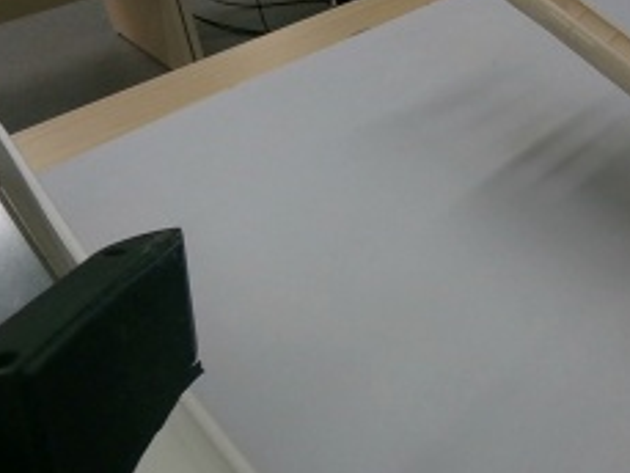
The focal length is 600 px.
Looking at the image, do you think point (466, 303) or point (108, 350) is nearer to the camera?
point (108, 350)

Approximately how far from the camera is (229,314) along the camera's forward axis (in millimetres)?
286

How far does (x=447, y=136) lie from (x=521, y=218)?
86 mm

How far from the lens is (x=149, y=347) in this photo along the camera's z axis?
8.6 cm

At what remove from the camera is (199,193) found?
356mm

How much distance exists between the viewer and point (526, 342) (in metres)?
0.25

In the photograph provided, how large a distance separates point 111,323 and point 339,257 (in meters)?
0.23

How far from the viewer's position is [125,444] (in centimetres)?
8.2

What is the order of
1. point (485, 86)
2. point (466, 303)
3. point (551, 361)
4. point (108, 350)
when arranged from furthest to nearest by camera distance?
point (485, 86)
point (466, 303)
point (551, 361)
point (108, 350)

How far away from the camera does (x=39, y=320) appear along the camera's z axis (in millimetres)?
73

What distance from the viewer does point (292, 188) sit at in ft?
1.15

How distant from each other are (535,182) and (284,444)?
0.20 m

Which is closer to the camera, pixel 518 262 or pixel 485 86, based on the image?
pixel 518 262

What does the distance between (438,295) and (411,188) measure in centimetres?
8.2

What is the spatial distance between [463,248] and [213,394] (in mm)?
135

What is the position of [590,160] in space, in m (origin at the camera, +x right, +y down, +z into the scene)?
(0.163, -0.045, 0.332)

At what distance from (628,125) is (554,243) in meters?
0.12

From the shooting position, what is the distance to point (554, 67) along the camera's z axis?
408 mm

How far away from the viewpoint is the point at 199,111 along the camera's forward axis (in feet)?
1.38

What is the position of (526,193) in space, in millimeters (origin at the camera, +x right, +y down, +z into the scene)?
(118, -24, 320)

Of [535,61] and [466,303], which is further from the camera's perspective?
[535,61]

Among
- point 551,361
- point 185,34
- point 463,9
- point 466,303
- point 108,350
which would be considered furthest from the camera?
point 185,34

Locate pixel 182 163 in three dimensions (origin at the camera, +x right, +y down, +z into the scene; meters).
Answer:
(-0.078, -0.045, 0.379)
